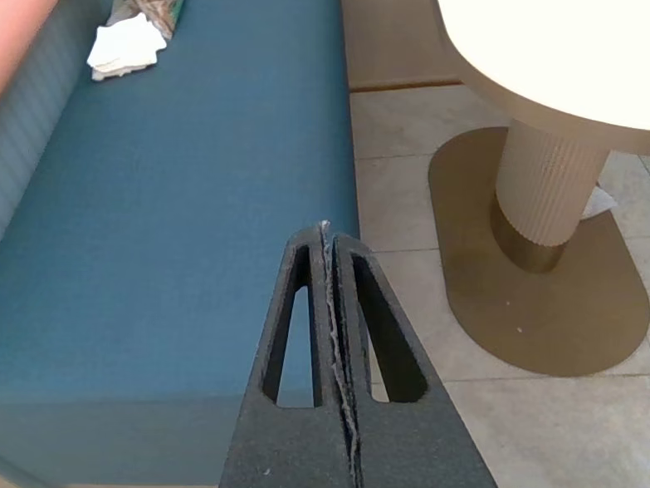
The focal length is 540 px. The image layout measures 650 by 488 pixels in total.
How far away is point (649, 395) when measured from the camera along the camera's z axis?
974 mm

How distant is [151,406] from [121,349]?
0.252ft

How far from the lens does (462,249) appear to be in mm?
1193

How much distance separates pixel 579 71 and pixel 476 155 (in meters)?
0.996

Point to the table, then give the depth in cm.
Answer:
(572,85), 39.5 cm

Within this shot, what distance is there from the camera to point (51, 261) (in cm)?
69.9

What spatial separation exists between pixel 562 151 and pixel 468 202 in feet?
1.150

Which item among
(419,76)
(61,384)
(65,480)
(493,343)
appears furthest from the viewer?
(419,76)

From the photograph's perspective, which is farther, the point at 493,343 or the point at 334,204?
the point at 493,343

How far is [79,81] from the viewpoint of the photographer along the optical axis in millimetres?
1001

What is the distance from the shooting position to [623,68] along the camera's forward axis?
40.4cm

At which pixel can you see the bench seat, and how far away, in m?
[157, 210], 0.753 m

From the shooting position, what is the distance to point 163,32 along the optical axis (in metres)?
1.094

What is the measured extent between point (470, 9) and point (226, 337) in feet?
1.314

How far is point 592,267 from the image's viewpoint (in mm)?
1149

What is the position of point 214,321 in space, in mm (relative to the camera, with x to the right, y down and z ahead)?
(-130, 90, 611)

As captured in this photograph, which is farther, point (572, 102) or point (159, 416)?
point (159, 416)

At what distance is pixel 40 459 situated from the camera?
736 mm

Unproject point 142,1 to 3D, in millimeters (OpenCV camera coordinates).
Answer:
(-372, -491, 1074)
